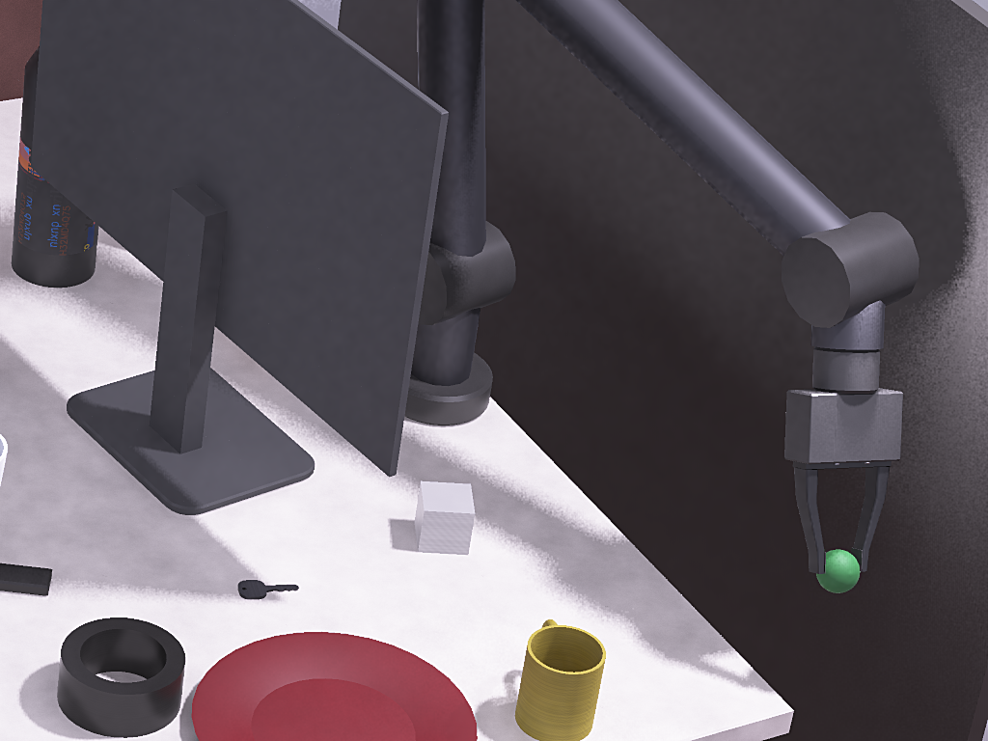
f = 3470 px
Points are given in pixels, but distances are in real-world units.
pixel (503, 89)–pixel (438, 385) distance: 0.49 metres.
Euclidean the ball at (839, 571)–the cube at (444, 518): 0.39 metres.
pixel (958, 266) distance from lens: 3.22 metres.
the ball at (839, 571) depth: 3.14 metres.
